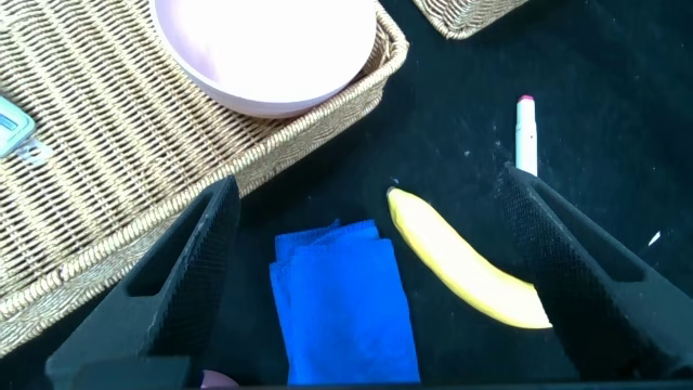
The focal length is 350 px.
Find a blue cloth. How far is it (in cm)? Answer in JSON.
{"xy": [342, 309], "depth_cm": 23.4}
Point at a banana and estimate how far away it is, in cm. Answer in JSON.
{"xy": [501, 296], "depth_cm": 26.6}
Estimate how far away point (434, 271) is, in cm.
27.8
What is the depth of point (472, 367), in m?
0.273
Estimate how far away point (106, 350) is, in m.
0.063
